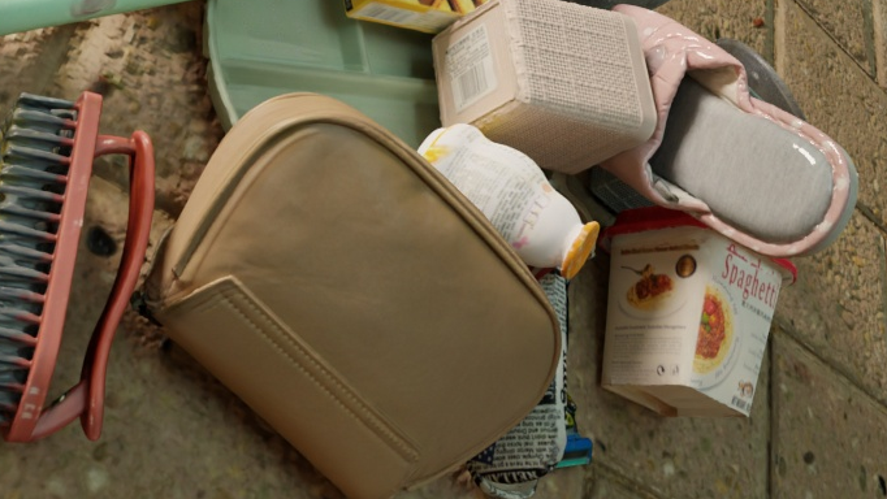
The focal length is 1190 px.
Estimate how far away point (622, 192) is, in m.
0.830
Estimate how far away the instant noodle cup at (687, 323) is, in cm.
81.7
